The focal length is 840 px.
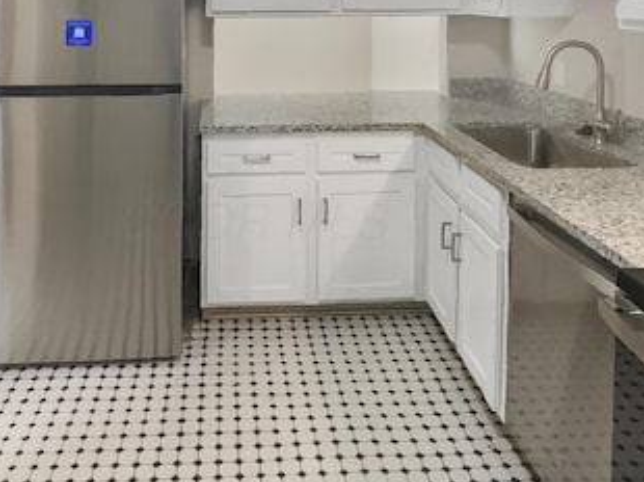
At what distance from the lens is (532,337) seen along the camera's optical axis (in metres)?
2.30

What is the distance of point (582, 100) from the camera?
344 centimetres

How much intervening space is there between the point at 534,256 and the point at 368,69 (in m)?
2.62

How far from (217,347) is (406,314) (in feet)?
3.04

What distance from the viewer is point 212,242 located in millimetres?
3654

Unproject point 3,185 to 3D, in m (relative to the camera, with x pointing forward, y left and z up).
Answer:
(3.12, 1.22, 0.21)

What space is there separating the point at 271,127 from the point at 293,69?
1.03 meters

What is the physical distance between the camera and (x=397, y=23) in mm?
4601

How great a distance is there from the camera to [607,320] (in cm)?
166

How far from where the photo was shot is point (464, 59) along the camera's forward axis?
430cm

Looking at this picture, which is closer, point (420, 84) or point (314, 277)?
point (314, 277)

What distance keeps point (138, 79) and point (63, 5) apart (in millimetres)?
385

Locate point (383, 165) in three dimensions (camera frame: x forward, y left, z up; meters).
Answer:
(3.70, -0.26, 0.33)

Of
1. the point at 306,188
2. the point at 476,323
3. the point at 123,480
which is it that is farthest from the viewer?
the point at 306,188

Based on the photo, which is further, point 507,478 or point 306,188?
point 306,188

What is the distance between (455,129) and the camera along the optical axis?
3.40 metres

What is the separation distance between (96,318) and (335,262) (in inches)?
43.0

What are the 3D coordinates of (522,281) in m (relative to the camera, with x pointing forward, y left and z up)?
(2.36, -0.54, -0.11)

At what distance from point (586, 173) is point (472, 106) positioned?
162 centimetres

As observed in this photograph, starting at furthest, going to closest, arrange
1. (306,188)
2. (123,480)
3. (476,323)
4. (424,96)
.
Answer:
(424,96) > (306,188) > (476,323) > (123,480)

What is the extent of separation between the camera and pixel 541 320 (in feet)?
7.26

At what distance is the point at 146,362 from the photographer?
3346 mm
